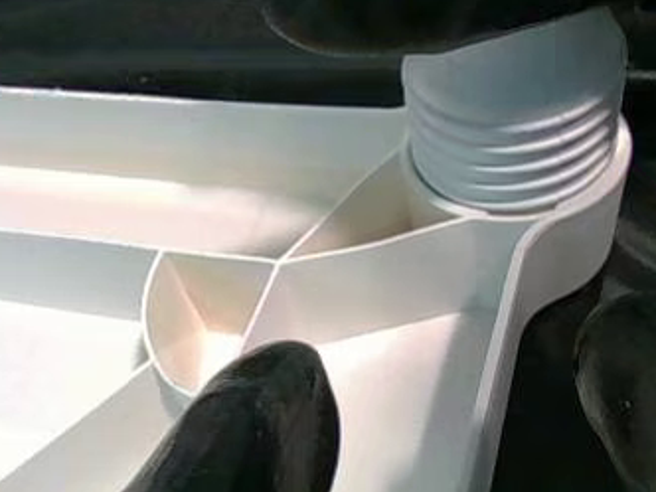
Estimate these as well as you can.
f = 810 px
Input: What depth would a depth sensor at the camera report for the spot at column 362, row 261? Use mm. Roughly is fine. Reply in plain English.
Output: 175 millimeters, roughly.
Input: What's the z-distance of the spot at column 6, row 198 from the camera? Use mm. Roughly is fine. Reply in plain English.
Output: 245 millimeters or so.
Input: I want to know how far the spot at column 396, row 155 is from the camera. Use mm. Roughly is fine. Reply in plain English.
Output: The depth is 190 millimeters.
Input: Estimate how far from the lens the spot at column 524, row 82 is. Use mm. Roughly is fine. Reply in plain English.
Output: Around 152 millimeters.
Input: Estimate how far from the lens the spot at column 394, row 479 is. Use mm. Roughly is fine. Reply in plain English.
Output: Roughly 162 millimeters from the viewpoint.
